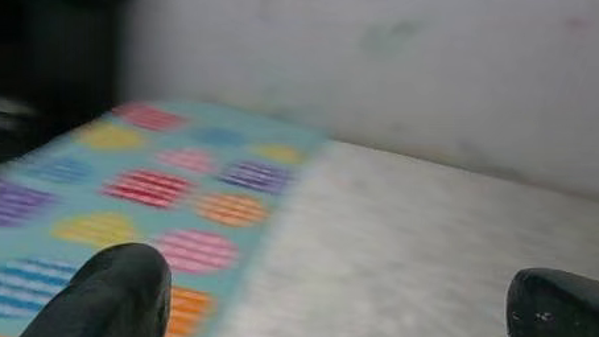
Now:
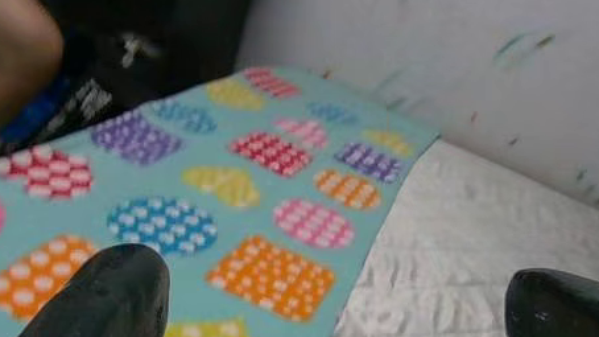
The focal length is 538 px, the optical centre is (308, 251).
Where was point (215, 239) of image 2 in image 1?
hidden
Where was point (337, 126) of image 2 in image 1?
[220, 148]
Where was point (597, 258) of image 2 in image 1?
[487, 224]
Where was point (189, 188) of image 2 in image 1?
[59, 242]
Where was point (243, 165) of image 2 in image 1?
[118, 207]
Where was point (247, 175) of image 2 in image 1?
[123, 216]
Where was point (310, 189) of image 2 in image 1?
[190, 217]
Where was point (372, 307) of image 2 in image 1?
[252, 322]
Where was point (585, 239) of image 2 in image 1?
[476, 208]
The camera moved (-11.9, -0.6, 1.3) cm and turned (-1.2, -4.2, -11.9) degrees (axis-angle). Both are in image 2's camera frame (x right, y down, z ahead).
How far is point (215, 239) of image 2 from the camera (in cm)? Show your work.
Same point in image 1: hidden, so can't triangulate
Depth ≈ 69.0 cm
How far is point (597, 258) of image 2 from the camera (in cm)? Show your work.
Same point in image 1: (487, 224)
Lens distortion: small
Without the rotation = (487, 224) rotated by (1.2, 4.2, 11.9) degrees = (535, 255)
Shift in x = 535 − 597 = -62 px
Pixels from centre = 535 − 308 = 227 px
Depth = (focal length × move right − pixels from centre × move ahead) ÷ shift = (538 × (-11.9) − 227 × 1.3) ÷ (-62) = (-6402.2 − 295.1) ÷ (-62) = -6697.3 ÷ (-62) = 108.0 cm
